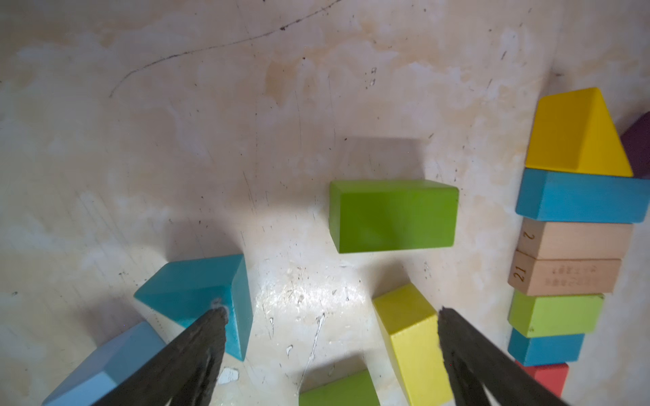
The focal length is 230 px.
Q: From the middle of the image, which direction, right or left, should a sideways sweep go so that it reaches the border having never met the yellow-green bar @ (x=562, y=315)?
A. right B. left
A: B
Q: Someone says the yellow-green bar @ (x=562, y=315) is farther from the camera than the teal wedge @ (x=196, y=292). Are they right?
A. yes B. no
A: A
Q: Trimming a strip off just one side edge, which side, left or right, would you crop to cut out the teal wedge @ (x=196, y=292) but keep the yellow-green bar @ (x=562, y=315)?
A. left B. right
A: A
Q: Cropping away the upper part of the picture bit by bit, which of the dark green block @ (x=393, y=216) or the teal wedge @ (x=196, y=292) is the last to remain?
A. the teal wedge B. the dark green block
A: A
Q: If a robot misplaced the teal wedge @ (x=196, y=292) onto the dark green block @ (x=393, y=216)'s location, which direction in the image fixes it, left or right?
A. right B. left
A: B
Q: If the camera faces along -z, as in OpenGL, which would have the larger z coordinate, the yellow-green bar @ (x=562, y=315) or the dark green block @ (x=393, y=216)?
A. the yellow-green bar B. the dark green block
A: B
